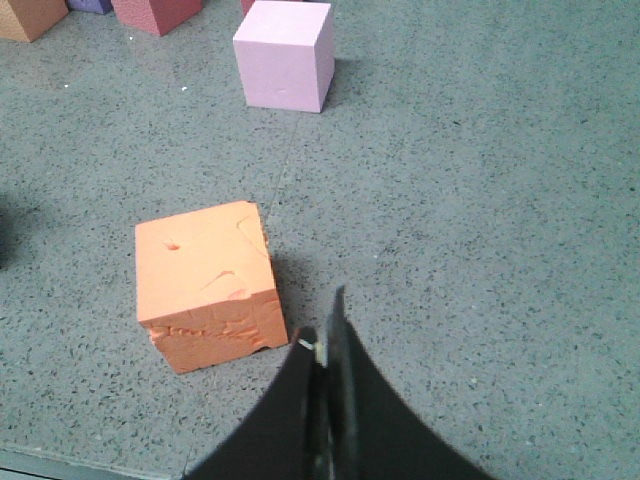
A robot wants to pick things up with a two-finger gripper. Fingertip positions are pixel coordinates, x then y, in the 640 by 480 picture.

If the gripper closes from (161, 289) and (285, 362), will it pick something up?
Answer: No

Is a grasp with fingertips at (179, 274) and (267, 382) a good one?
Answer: No

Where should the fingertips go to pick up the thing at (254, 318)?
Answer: [[133, 307], [292, 268]]

